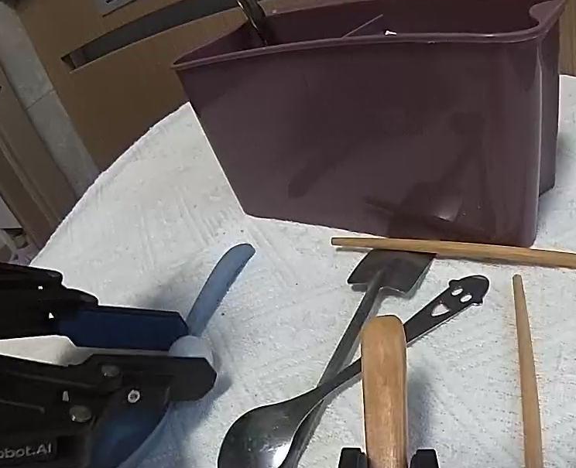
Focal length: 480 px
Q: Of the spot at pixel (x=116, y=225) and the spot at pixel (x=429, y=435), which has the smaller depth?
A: spot at pixel (x=429, y=435)
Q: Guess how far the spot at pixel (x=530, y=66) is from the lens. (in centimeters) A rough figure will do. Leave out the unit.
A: 15
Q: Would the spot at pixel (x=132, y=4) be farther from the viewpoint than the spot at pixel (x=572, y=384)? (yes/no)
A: Yes.
